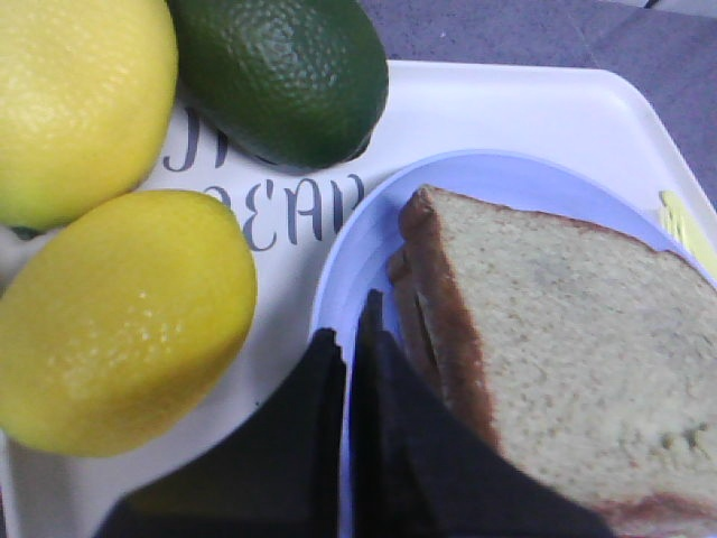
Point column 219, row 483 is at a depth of 6.2 centimeters.
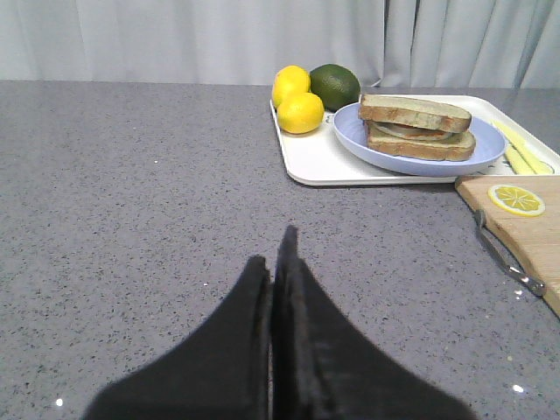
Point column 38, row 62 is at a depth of 71.9 centimeters.
